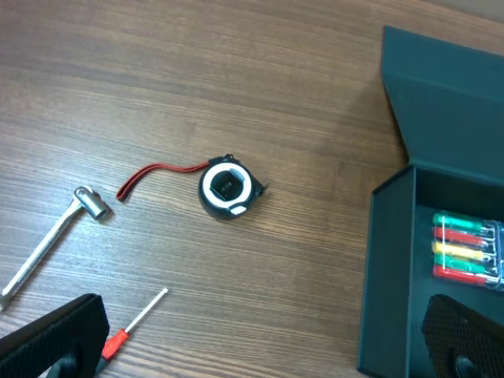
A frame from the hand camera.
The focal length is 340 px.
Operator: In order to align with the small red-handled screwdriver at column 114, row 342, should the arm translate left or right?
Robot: left
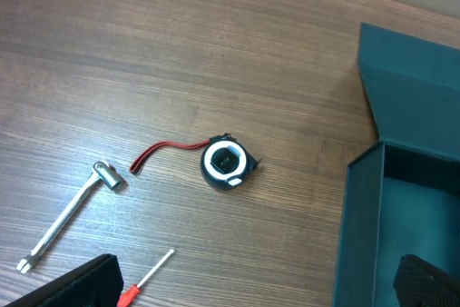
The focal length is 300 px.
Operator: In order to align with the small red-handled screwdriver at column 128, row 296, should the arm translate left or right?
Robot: left
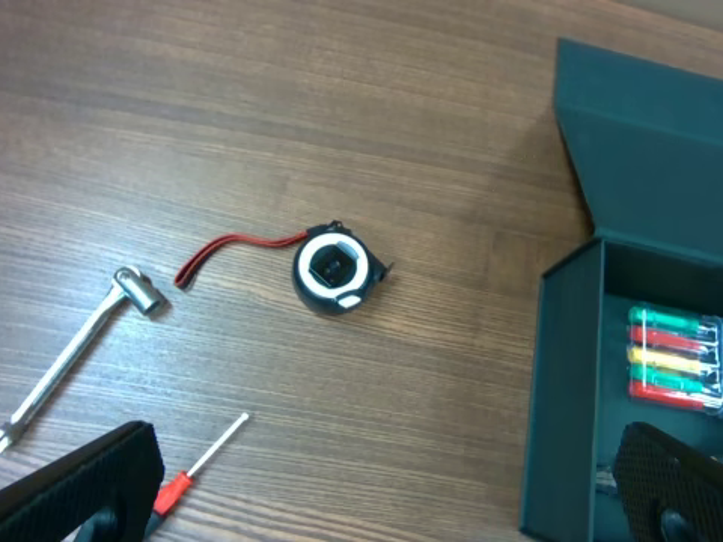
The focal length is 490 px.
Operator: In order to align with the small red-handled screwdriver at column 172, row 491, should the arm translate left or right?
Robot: left
